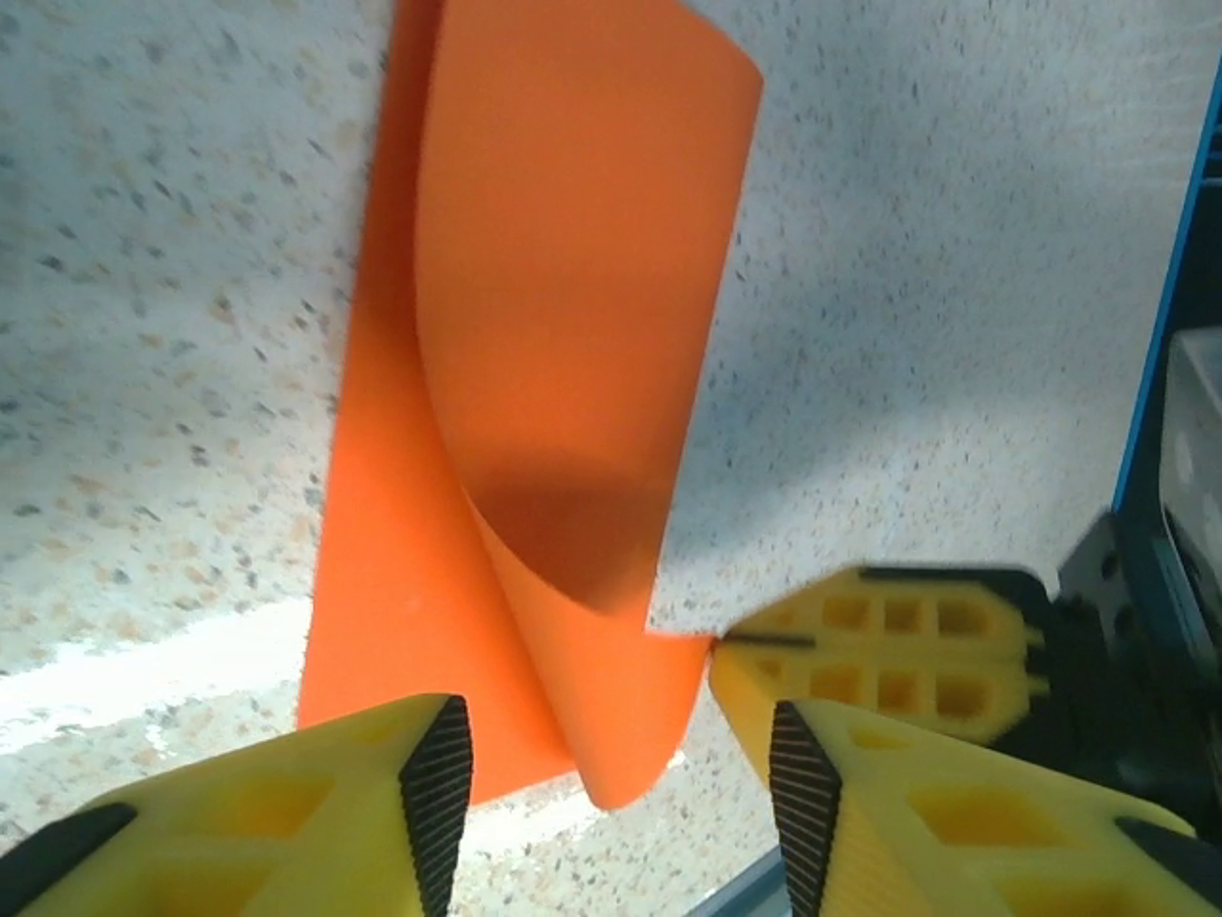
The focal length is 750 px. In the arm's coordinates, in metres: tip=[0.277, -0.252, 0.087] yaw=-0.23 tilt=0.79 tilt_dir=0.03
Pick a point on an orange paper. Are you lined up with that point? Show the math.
Orange paper: pixel (516, 402)
Going straight down, the gripper lands at: (350, 550)
Gap right in the image ≈ 0.041 m
Gap up in the image ≈ 0.024 m
Image right, in the arm's axes = (cos(yaw), sin(yaw)) = (cos(-0.23), sin(-0.23)) = (0.974, -0.228)
Image up, in the arm's axes = (-sin(yaw), cos(yaw)) = (0.228, 0.974)
Move = gap right · image right + gap up · image up = 0.041 · (0.974, -0.228) + 0.024 · (0.228, 0.974) = (0.045, 0.014) m
Goal = tip + move = (0.277, -0.252) + (0.045, 0.014) = (0.322, -0.238) m
Length of the move = √(0.045² + 0.014²) = 0.047 m
Lined up (within 0.02 m)? 0.047 ≥ 0.02, so no
